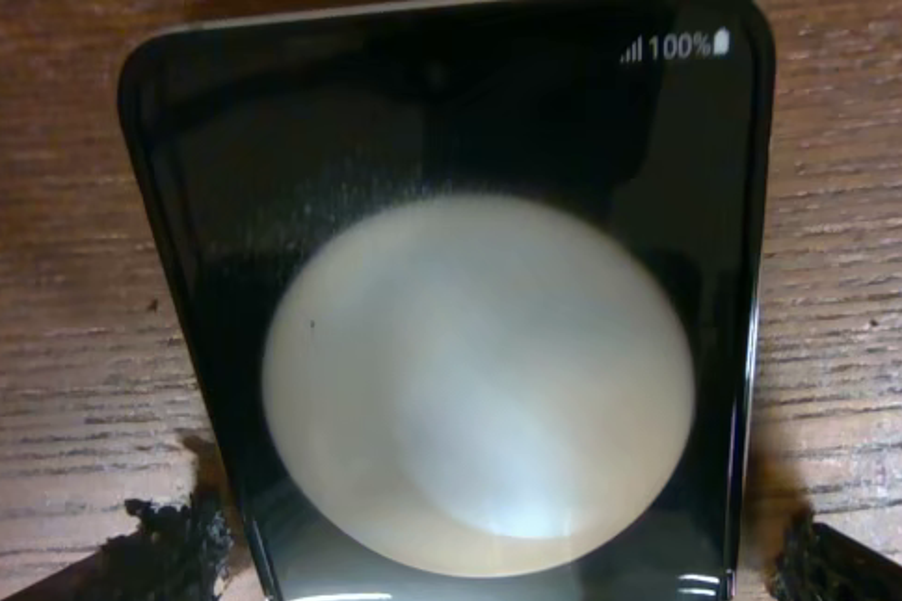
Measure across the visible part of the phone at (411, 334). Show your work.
True size ≈ 7.5 cm
Opposite edges: (186, 334), (756, 334)
Size in pixels = 756 - 186 = 570 px
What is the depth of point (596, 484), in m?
0.08
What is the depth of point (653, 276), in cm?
7.5
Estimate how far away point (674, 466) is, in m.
0.09
